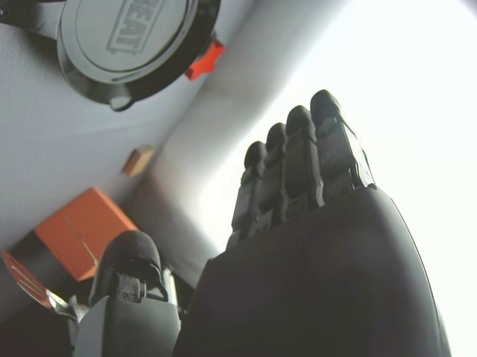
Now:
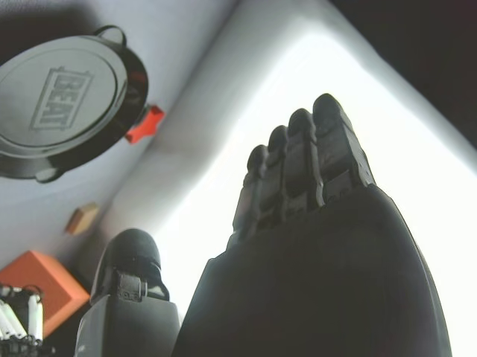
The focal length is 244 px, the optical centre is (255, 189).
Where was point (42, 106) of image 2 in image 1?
[120, 23]
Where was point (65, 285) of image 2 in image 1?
[125, 222]
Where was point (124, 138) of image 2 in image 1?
[184, 74]
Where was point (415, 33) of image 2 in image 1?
out of view
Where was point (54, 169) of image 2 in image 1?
[125, 98]
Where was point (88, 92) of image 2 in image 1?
[161, 11]
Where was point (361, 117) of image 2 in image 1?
[445, 54]
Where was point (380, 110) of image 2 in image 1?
[468, 45]
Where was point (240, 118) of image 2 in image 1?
[303, 55]
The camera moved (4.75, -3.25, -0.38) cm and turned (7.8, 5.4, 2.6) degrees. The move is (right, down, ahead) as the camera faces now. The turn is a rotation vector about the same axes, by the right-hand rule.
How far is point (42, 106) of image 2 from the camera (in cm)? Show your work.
Same point in image 1: (120, 23)
Lens distortion: small
Corrected for the turn = (120, 23) rotated by (-7.8, -5.4, -2.6) degrees = (94, 66)
Parallax in x = 94 - 42 = 52 px
Pixels from centre = 94 - 255 = -161 px
Depth = (focal length × move right - pixels from centre × move ahead) / parallax = (244 × 4.75 - (-161) × (-0.38)) / 52 = (1159 - 61.18) / 52 = 1097.82 / 52 = 21.1 cm
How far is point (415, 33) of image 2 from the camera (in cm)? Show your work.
Same point in image 1: out of view, so can't triangulate
Estimated depth ≈ 32.7 cm
